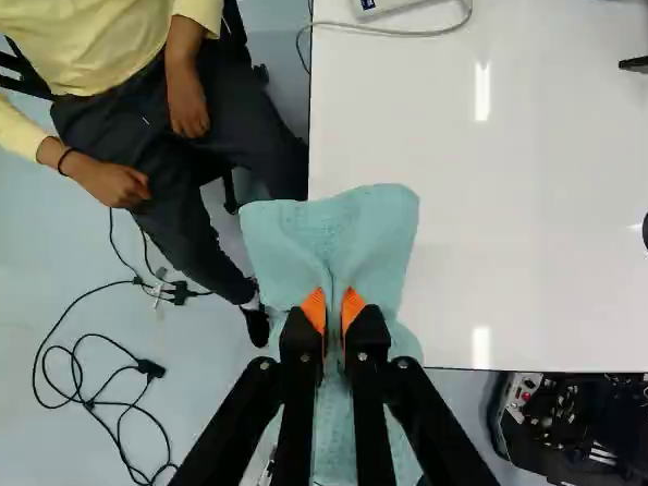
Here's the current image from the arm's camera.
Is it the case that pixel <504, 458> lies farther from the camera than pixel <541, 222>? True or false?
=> true
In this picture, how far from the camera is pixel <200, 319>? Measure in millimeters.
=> 1190 millimetres
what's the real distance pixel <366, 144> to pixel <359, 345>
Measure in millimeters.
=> 310 millimetres
